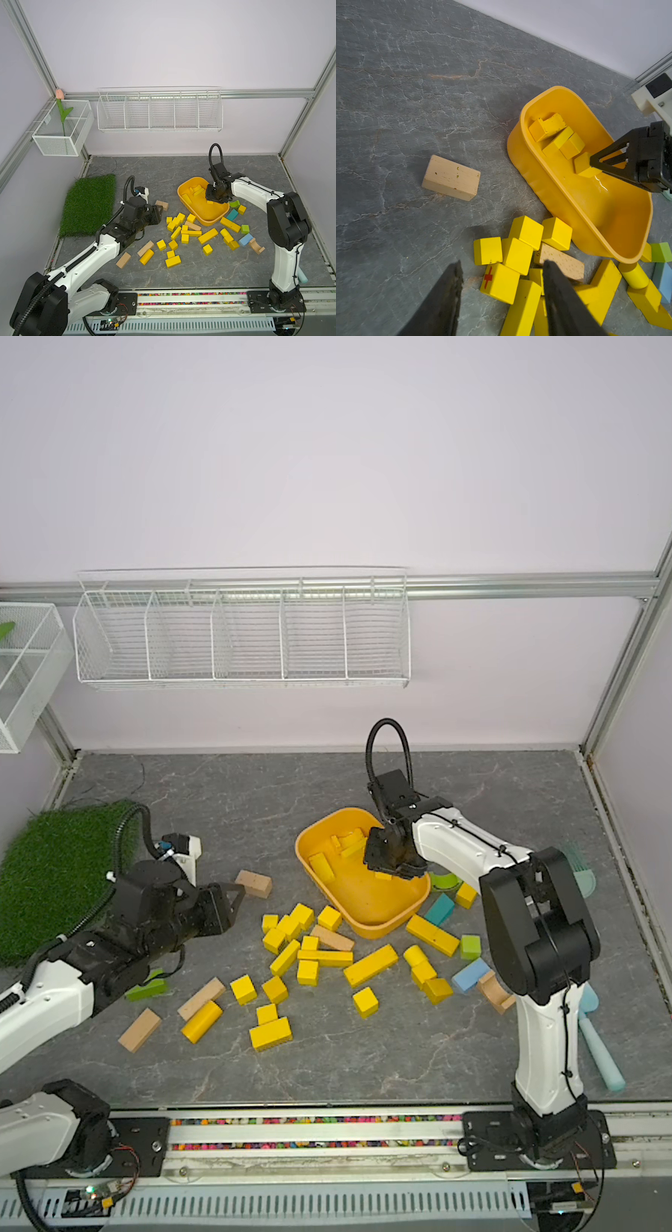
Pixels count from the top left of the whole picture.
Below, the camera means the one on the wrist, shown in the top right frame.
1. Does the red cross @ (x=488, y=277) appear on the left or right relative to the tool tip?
left
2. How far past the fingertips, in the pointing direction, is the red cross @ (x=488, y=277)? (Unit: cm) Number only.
7.0
